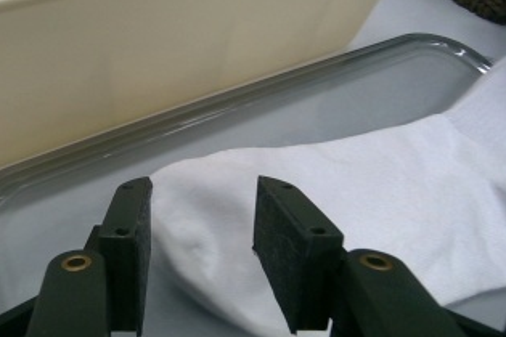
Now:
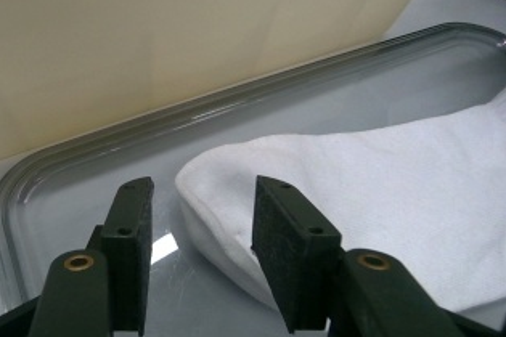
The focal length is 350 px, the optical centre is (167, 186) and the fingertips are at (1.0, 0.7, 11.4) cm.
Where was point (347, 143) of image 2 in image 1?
[306, 155]
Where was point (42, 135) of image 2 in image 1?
[6, 153]
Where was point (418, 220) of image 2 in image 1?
[371, 230]
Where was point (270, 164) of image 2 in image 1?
[227, 178]
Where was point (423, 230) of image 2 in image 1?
[376, 239]
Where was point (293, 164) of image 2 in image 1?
[250, 178]
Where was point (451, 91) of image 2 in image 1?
[411, 100]
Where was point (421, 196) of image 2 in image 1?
[375, 206]
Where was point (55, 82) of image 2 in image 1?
[14, 103]
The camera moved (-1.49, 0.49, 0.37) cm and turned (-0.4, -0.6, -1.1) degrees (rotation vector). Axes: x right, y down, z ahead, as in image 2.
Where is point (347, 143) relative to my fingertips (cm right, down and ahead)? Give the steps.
Same point in image 1: (306, 155)
Lens distortion: small
Corrected for the turn = (306, 155) rotated by (0.4, 0.6, 1.1) degrees = (311, 155)
Disparity in x = 311 - 347 = -36 px
Pixels from centre = 311 - 167 = 144 px
Depth = (focal length * move right - pixels from centre * move ahead) / disparity = (350 * (-1.49) - 144 * 0.37) / (-36) = (-521.5 - 53.28) / (-36) = -574.78 / (-36) = 16.0 cm
Right of the camera = (x - centre x) * depth / focal length = (347 - 167) * 16.0 / 350 = 8.2 cm
Down from the camera = (y - centre y) * depth / focal length = (143 - 186) * 16.0 / 350 = -2.0 cm
From the fingertips = (right, down, depth) - fingertips = (8.2, -2.0, 16.0) - (1.0, 0.7, 11.4) = (7.2, -2.7, 4.6) cm
Between the fingers? no
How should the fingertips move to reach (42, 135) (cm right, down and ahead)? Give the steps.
Same point in image 1: (6, 153)
Lens distortion: small
Corrected for the turn = (6, 153) rotated by (0.4, 0.6, 1.1) degrees = (11, 148)
Disparity in x = 11 - 42 = -31 px
Pixels from centre = 11 - 167 = -156 px
Depth = (focal length * move right - pixels from centre * move ahead) / disparity = (350 * (-1.49) - (-156) * 0.37) / (-31) = (-521.5 - (-57.72)) / (-31) = -463.78 / (-31) = 15.0 cm
Right of the camera = (x - centre x) * depth / focal length = (42 - 167) * 15.0 / 350 = -5.4 cm
Down from the camera = (y - centre y) * depth / focal length = (135 - 186) * 15.0 / 350 = -2.2 cm
From the fingertips = (right, down, depth) - fingertips = (-5.4, -2.2, 15.0) - (1.0, 0.7, 11.4) = (-6.4, -2.9, 3.6) cm
Between the fingers? no
